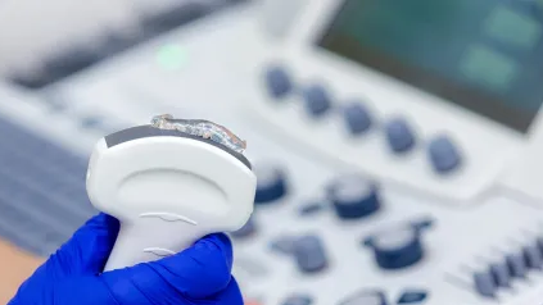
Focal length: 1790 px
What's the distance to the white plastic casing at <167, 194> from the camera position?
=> 29.8 inches.
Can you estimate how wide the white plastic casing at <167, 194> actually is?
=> 2.8 inches.
